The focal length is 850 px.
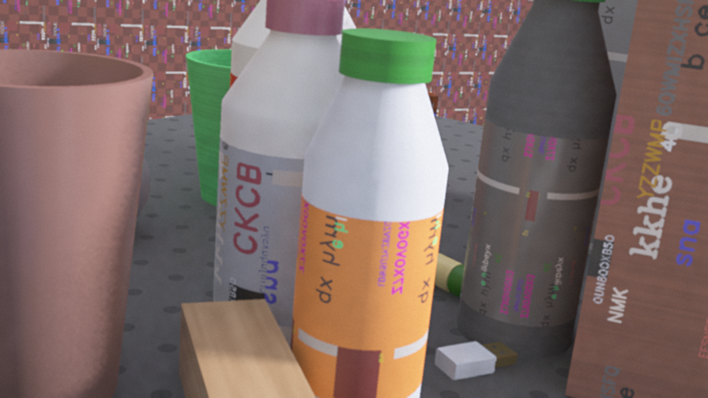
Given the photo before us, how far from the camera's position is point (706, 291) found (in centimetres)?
30.2

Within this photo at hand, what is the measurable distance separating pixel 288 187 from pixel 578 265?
0.418 ft

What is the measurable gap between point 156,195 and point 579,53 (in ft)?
0.959

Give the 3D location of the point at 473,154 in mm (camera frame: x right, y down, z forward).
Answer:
(99, -37, 702)

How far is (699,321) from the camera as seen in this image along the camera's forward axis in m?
0.305

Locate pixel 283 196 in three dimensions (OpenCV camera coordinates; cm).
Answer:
(-2.6, -0.1, 31.7)

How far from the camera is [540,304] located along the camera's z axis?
13.81 inches

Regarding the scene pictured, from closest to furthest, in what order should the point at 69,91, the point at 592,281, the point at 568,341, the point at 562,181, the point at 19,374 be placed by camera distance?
the point at 69,91 < the point at 19,374 < the point at 592,281 < the point at 562,181 < the point at 568,341

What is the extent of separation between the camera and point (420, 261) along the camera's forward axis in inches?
10.78

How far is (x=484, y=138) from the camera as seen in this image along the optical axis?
353 mm

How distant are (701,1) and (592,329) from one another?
0.124 metres

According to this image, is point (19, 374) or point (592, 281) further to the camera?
point (592, 281)

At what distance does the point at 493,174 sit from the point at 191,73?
0.725ft

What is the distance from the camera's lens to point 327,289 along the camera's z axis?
10.75 inches

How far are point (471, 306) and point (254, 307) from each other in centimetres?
10.1

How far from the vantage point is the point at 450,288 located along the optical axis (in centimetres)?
41.0

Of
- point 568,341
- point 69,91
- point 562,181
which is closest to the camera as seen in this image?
point 69,91

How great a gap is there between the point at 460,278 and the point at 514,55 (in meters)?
0.117

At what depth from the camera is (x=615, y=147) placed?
0.300 m

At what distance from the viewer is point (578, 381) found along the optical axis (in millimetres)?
326

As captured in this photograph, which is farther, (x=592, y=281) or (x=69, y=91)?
(x=592, y=281)

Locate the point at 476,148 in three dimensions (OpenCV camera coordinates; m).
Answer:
(0.104, -0.044, 0.725)

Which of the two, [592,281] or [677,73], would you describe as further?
[592,281]
